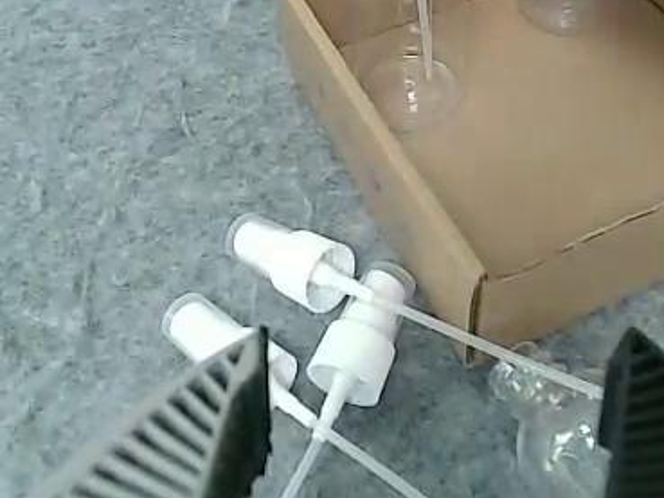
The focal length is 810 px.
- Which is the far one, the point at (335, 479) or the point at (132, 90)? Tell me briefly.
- It would be the point at (132, 90).
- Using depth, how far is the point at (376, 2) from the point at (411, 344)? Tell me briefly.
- About 0.120 meters apart.
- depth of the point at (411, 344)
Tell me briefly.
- Somewhere near 0.250 meters.
